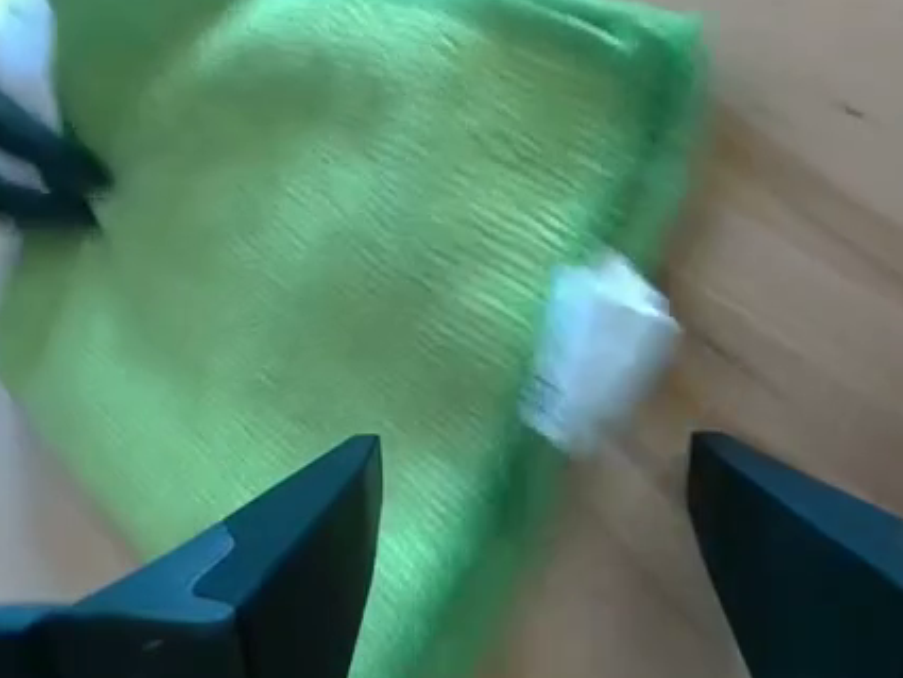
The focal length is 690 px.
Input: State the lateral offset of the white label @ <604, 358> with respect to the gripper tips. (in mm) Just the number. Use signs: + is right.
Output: 10
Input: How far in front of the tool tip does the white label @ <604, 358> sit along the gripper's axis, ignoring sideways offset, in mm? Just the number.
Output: 11
